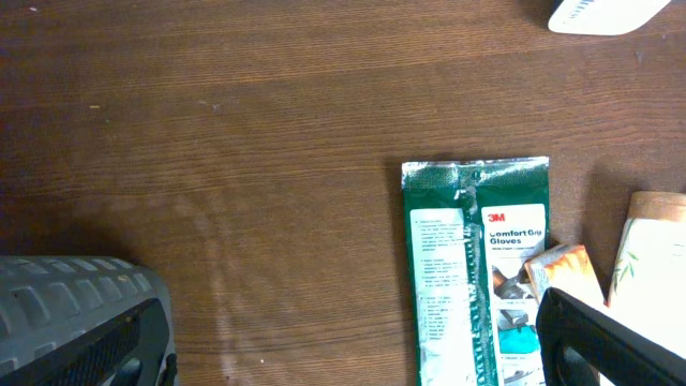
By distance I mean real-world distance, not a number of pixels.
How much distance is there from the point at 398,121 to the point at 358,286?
0.169 meters

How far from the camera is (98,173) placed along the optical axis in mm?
354

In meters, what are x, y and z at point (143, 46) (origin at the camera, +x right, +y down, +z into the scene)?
(-0.213, -0.156, 0.364)

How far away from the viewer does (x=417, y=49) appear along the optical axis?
35.8cm

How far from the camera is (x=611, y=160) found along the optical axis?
0.345 m

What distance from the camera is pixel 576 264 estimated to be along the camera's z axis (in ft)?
1.004

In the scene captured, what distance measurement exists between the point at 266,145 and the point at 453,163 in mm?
186

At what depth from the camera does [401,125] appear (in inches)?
13.87

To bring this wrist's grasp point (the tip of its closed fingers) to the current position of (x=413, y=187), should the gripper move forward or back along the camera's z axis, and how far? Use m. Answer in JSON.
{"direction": "forward", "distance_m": 0.237}

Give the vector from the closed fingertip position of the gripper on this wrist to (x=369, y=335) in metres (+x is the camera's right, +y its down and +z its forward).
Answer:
(0.025, 0.103, 0.240)

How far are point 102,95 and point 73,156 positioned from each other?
69 mm

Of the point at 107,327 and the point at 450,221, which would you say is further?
the point at 450,221

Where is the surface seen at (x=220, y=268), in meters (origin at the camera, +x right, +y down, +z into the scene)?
(-0.123, 0.074, 0.344)

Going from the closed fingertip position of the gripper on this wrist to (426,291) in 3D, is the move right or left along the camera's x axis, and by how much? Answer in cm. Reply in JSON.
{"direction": "right", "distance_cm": 7.6}

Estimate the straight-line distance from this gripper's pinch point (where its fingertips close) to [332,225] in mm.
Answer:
250

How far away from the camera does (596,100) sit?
350 millimetres

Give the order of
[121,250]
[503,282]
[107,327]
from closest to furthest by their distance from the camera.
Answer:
[107,327], [503,282], [121,250]

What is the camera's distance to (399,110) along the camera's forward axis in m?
0.354

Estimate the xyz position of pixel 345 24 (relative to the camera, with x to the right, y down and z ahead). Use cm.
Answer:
(0.1, -17.7, 36.2)

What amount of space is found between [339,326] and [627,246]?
27.4cm

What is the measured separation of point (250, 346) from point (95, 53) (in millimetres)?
345

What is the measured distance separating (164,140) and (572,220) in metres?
0.419

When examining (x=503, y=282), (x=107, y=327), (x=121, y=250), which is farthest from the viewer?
(x=121, y=250)

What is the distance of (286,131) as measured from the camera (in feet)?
1.162

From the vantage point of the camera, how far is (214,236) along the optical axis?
13.64 inches

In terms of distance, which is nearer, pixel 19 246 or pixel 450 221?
pixel 450 221
